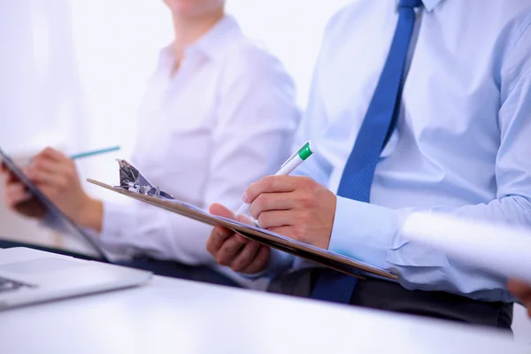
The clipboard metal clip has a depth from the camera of 85.0 cm.
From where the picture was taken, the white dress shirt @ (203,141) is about 126.5 cm away.
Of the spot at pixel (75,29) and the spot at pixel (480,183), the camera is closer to the spot at pixel (480,183).
